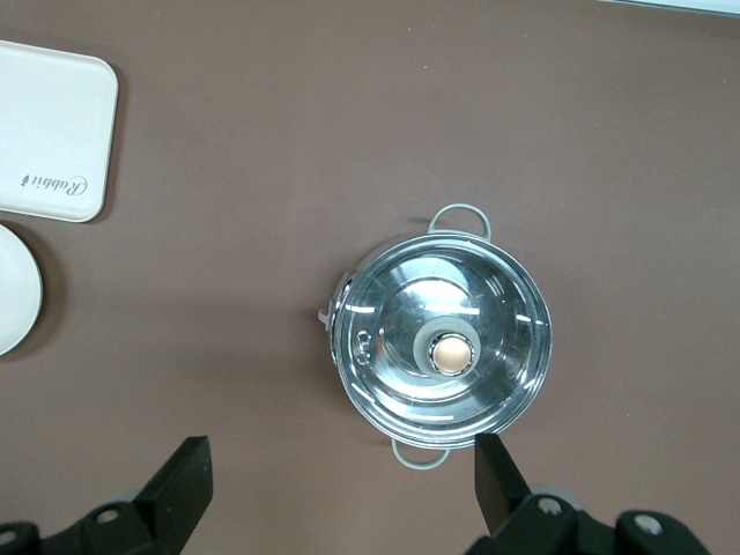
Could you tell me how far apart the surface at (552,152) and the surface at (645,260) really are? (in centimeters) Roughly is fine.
20 cm
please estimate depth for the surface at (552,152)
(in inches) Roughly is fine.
24 in
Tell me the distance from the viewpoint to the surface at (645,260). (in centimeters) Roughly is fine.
63 cm
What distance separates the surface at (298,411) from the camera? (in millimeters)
632 mm
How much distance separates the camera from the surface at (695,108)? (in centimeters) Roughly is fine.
61 cm
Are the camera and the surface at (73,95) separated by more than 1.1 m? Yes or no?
no
